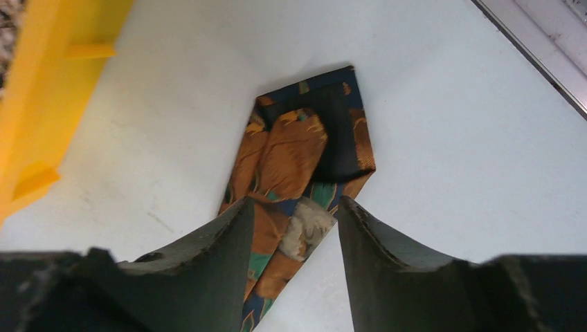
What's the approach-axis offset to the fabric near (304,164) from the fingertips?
Roughly 1.1 inches.
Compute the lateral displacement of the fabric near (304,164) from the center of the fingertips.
Approximately 0.2 inches to the right.
